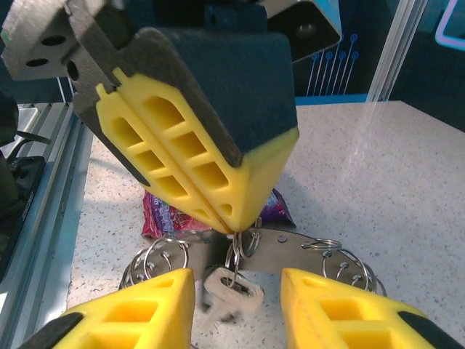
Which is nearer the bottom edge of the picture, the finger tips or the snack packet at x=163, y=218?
The finger tips are nearer the bottom of the picture than the snack packet at x=163, y=218.
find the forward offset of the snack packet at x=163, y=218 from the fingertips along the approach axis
Only counting the approach direction, the snack packet at x=163, y=218 is forward of the fingertip plane by 17.7 centimetres.
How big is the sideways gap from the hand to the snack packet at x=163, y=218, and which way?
The arm's lateral step to align the jaws with the snack packet at x=163, y=218 is 7.4 centimetres to the left.
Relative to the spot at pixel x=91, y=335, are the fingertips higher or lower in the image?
The fingertips are higher in the image.
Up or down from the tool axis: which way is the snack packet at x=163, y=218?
In the end effector's frame, the vertical direction toward the snack packet at x=163, y=218 is down.
